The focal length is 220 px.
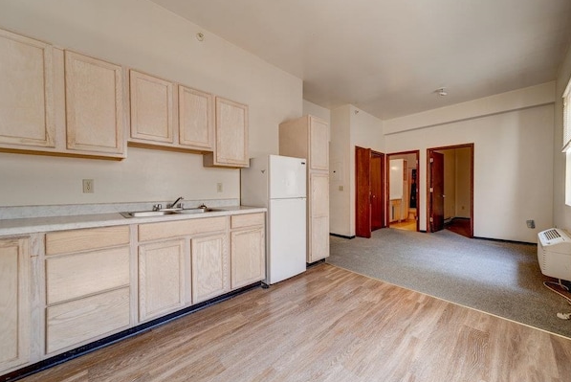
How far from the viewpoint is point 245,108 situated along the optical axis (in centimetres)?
273

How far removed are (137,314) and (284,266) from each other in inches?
61.0

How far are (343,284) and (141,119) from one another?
276 cm

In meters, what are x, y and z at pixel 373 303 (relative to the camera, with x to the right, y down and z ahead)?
(0.88, 1.14, 2.27)

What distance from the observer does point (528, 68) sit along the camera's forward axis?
3.46 metres

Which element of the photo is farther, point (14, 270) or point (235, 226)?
point (235, 226)

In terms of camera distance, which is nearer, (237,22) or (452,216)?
(237,22)

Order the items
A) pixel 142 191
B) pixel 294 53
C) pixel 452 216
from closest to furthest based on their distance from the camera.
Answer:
pixel 142 191 → pixel 294 53 → pixel 452 216

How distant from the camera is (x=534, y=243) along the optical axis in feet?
14.2

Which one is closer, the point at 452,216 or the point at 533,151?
the point at 533,151

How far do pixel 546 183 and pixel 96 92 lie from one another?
6.71 metres

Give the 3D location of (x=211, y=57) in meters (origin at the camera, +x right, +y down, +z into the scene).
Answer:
(-0.91, -1.62, 2.72)

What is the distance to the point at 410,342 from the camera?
67.6 inches

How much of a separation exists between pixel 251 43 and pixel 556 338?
410 centimetres

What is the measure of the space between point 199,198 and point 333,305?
1.86m

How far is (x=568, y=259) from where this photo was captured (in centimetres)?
240

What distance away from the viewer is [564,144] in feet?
9.48

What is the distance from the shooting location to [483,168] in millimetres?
4816

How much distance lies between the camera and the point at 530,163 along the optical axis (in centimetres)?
430

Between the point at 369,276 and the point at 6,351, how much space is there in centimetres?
321

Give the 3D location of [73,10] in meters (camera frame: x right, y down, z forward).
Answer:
(-1.79, -1.52, 1.85)

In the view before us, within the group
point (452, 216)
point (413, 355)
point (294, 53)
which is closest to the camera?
point (413, 355)

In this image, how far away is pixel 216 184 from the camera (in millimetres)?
2778
